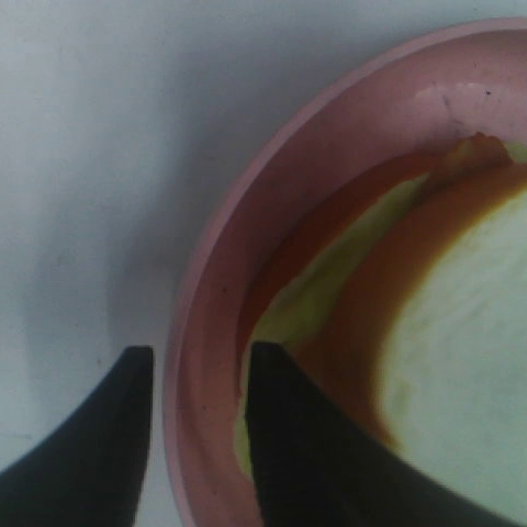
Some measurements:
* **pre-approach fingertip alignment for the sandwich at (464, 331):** right by 7 centimetres / up by 0 centimetres
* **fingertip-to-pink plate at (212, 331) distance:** 4 centimetres
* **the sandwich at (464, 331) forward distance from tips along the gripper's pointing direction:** 2 centimetres
